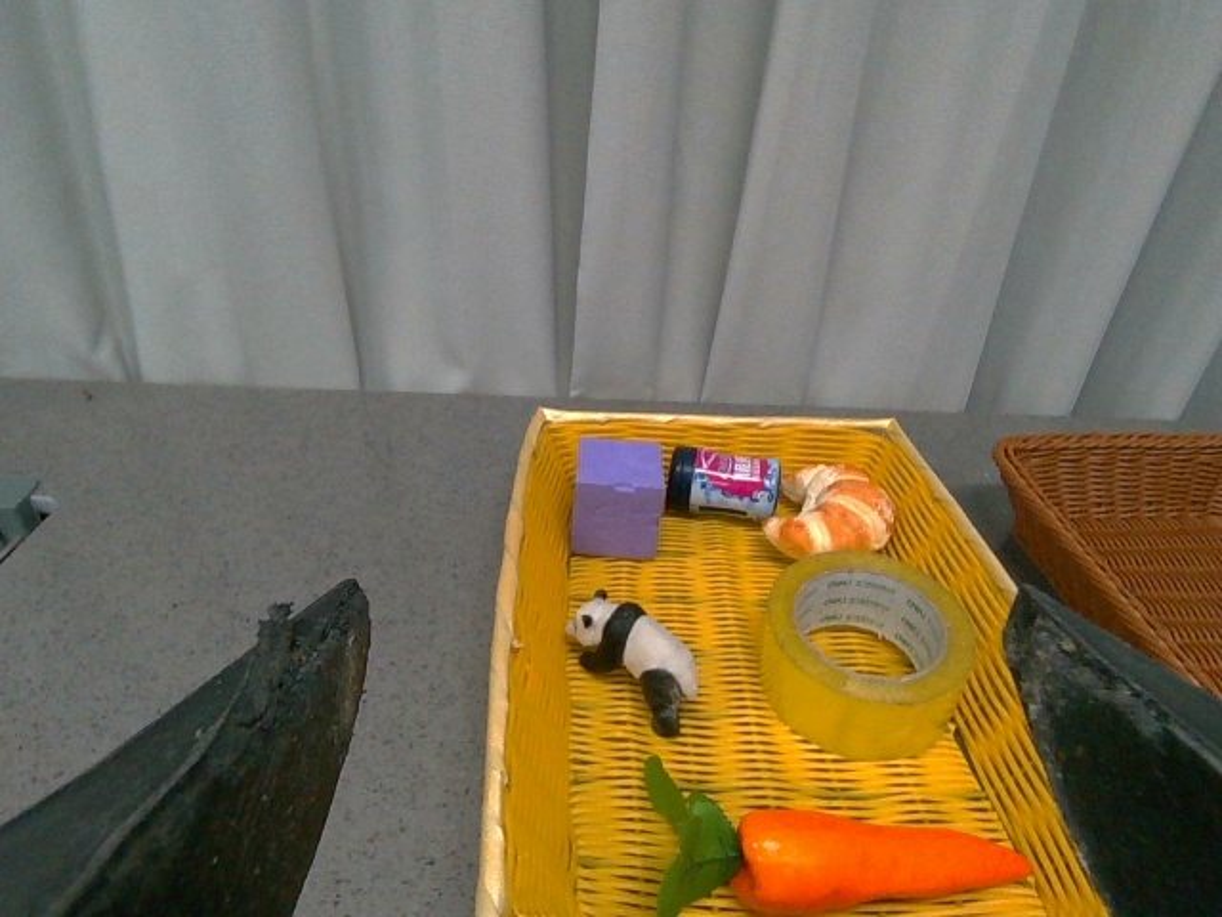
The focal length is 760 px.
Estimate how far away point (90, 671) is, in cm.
42.5
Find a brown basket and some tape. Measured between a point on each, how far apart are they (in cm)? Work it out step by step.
Brown basket: at (1117, 511), depth: about 59.4 cm
Tape: at (867, 717), depth: about 38.0 cm
Gap in the image plane: about 28.5 cm
Depth gap = 59.4 - 38.0 = 21.4 cm
Distance = sqrt(gap in the image plane^2 + depth gap^2) = sqrt(28.5^2 + 21.4^2) = 35.6 cm
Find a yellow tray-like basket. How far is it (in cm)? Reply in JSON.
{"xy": [575, 839], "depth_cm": 34.7}
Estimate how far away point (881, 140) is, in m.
0.616
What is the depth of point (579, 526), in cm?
50.6
